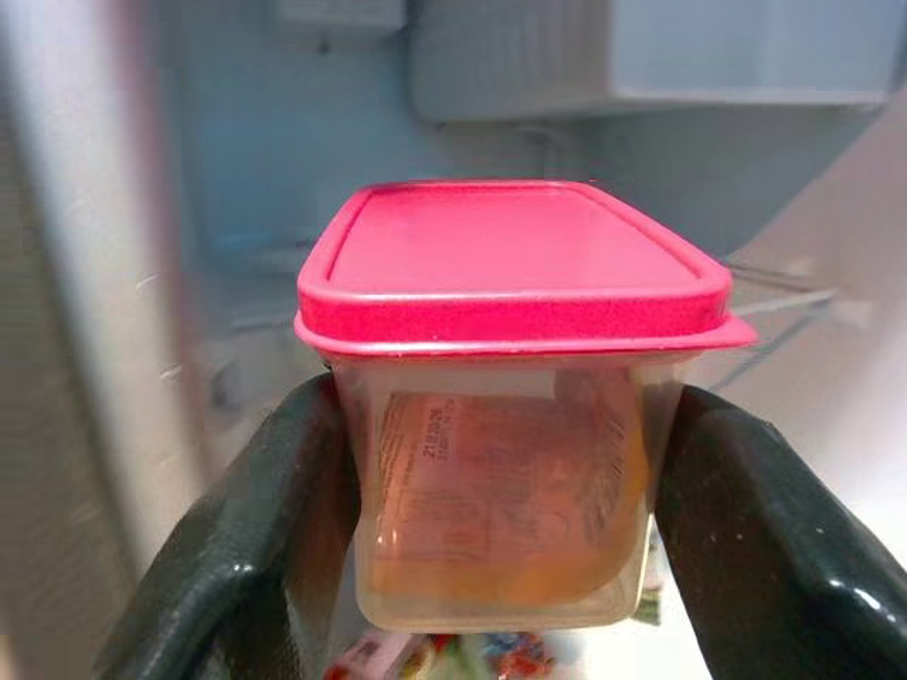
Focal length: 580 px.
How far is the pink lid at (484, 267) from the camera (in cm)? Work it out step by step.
Physical size ~ 6.0 cm
Endpoints: (303, 270), (718, 264)
Size in pixels = sqrt((718 - 303)**2 + (270 - 264)**2) = 415 px
Depth = focal length * physical size / size in pixels = 580 * 6.0 / 415 = 8.4 cm
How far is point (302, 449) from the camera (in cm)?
7.3
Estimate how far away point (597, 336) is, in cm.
7.3
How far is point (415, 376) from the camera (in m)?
0.081
